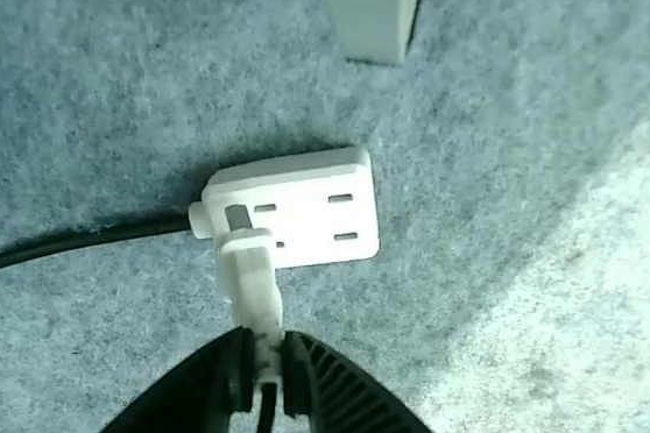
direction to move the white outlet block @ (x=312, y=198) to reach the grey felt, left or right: left
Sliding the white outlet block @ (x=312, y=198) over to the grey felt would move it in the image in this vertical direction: up.
